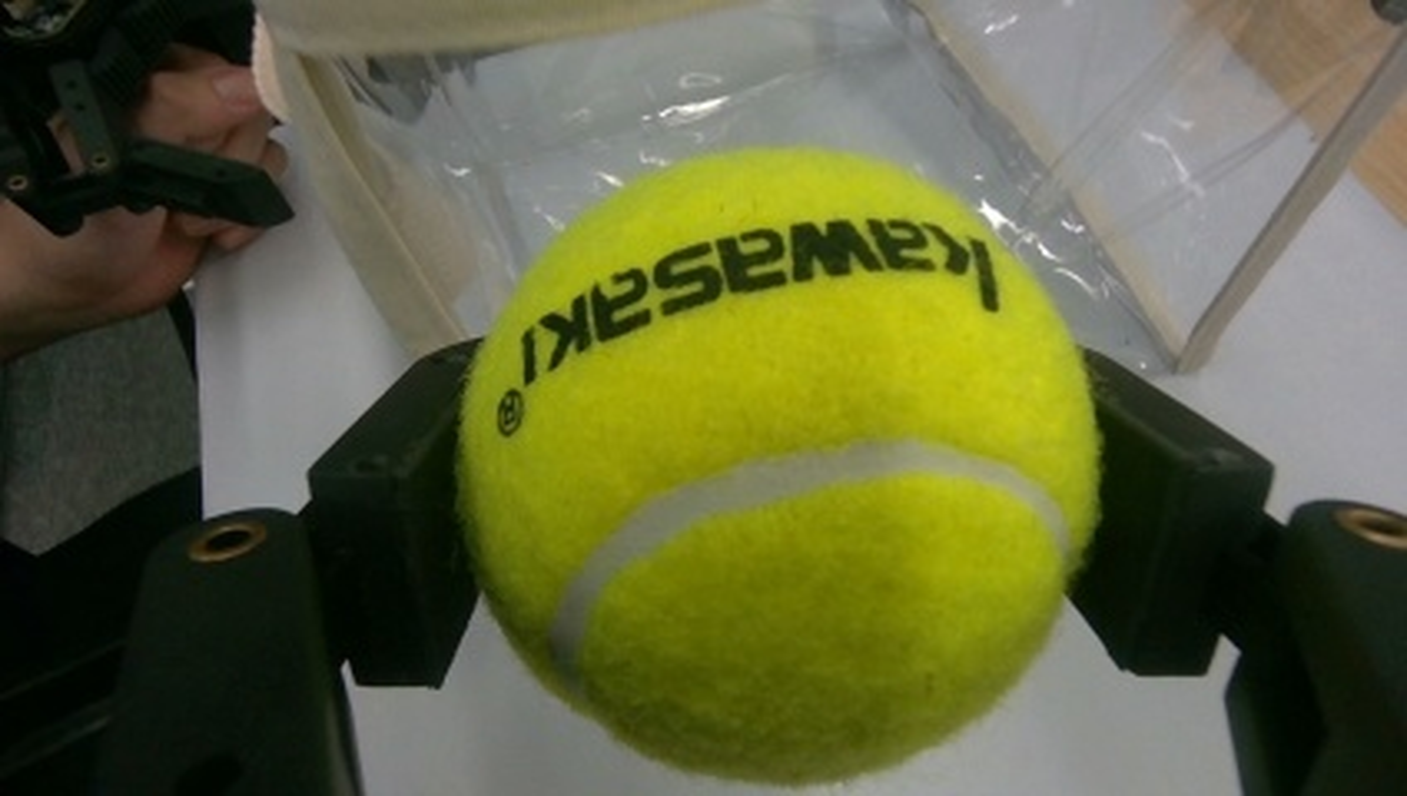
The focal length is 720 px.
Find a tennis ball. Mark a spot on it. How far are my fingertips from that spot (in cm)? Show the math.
Where the fingertips would meet: at (759, 439), depth ≈ 11.2 cm
Tennis ball: at (778, 449), depth ≈ 5.7 cm
Forward = object depth - fingertip depth = 5.7 - 11.2 = -5.5 cm
Right of the fingertips ≈ -0.3 cm
Down from the fingertips ≈ -0.2 cm
Total distance = sqrt(forward^2 + right^2 + down^2) = sqrt((-5.5)^2 + (-0.3)^2 + (-0.2)^2) = 5.5 cm
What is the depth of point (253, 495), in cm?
28.8
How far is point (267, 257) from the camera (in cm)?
33.8
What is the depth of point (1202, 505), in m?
0.071
